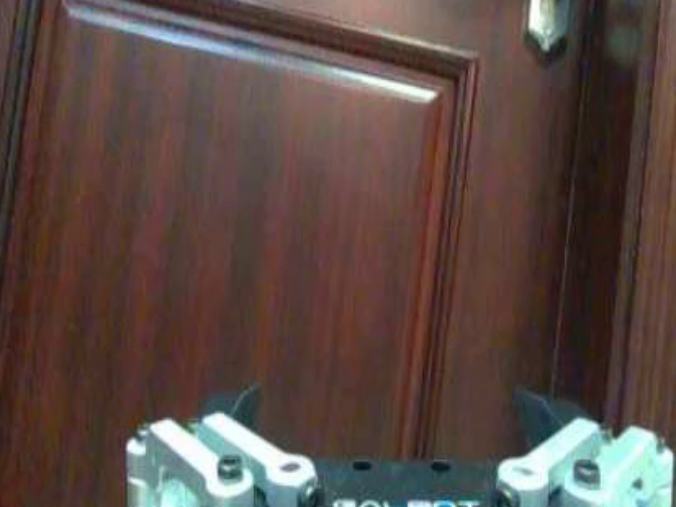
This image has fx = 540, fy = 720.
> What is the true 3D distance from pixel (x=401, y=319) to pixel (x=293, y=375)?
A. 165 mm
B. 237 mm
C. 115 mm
C. 115 mm
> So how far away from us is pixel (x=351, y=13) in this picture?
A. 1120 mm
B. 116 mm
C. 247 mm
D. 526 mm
D. 526 mm
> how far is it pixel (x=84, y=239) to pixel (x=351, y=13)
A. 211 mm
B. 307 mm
B. 307 mm
